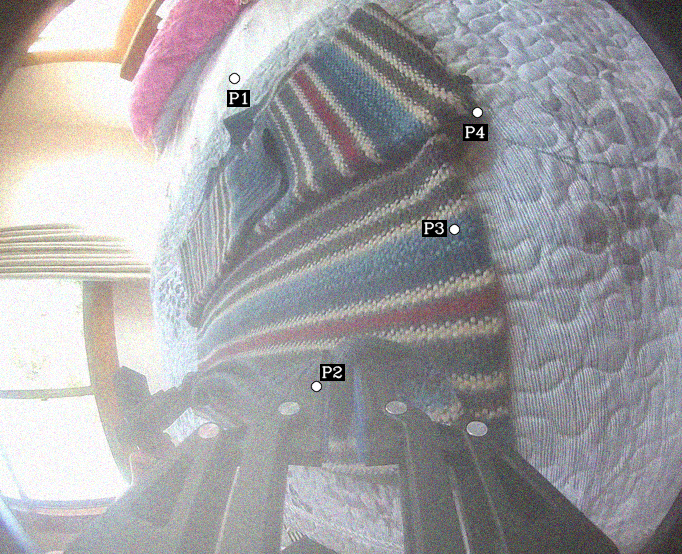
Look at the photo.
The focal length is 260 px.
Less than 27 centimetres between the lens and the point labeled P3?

yep

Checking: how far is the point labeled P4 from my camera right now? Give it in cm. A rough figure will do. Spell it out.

twelve centimetres

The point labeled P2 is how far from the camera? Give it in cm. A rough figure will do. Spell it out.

nine centimetres

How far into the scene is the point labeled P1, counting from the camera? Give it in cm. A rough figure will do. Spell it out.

thirty-four centimetres

